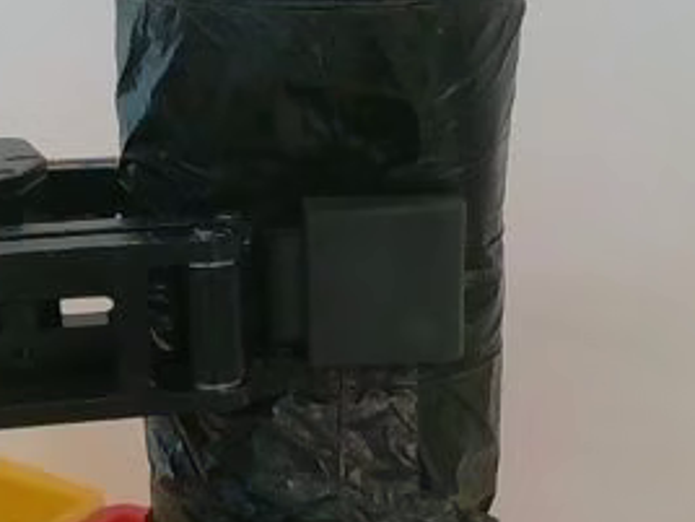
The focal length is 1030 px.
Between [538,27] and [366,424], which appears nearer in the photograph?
[366,424]

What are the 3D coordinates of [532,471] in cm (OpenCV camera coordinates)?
(7.9, 9.1, 44.4)

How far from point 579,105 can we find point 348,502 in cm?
31.6

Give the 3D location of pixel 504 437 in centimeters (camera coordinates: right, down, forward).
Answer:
(6.7, 7.7, 44.6)

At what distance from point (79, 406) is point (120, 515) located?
0.336 meters

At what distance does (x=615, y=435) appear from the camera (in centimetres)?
42.9

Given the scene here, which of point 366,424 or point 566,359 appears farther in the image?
point 566,359

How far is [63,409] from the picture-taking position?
0.108m

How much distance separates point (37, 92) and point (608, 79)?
27.1cm

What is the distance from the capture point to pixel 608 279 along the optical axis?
420mm

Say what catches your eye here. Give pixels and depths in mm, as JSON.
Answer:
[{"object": "bag", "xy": [330, 502], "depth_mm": 123}]

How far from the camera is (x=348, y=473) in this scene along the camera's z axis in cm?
12.2

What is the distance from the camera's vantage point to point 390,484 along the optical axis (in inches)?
4.87

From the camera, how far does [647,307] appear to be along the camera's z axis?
1.364 feet

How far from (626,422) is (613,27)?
15.6 cm

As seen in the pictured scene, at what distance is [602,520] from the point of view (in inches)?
17.19

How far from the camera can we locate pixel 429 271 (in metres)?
0.113
